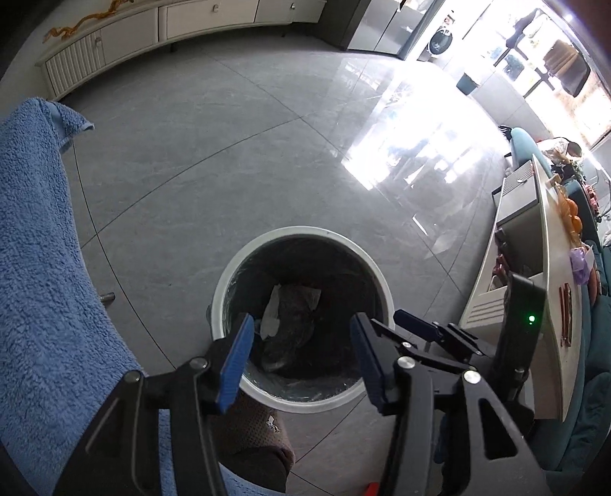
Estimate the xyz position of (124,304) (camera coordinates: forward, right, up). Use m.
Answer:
(0.435, -0.425, -0.113)

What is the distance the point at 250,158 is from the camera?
2.163 feet

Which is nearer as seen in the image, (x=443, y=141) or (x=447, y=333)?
(x=447, y=333)

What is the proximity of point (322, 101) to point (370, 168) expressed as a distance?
40.0 centimetres

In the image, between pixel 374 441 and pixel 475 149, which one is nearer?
pixel 374 441

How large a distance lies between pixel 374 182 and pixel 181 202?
0.619m

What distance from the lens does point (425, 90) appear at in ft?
4.498

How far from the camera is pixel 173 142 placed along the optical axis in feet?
2.002

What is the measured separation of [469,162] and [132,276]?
173.7 cm

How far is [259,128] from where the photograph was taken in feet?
2.338

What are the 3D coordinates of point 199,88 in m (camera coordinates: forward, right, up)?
(0.721, -0.424, 0.701)

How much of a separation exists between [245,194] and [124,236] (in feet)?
1.168

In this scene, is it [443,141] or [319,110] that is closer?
[319,110]

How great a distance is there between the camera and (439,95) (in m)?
1.464

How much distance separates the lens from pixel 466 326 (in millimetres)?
521

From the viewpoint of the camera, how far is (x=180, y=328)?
46.2 centimetres

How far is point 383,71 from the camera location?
1.238m

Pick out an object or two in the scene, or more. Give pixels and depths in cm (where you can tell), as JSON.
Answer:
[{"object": "dark wad", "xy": [294, 324]}, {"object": "grey floor", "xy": [229, 153], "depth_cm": 64.7}]
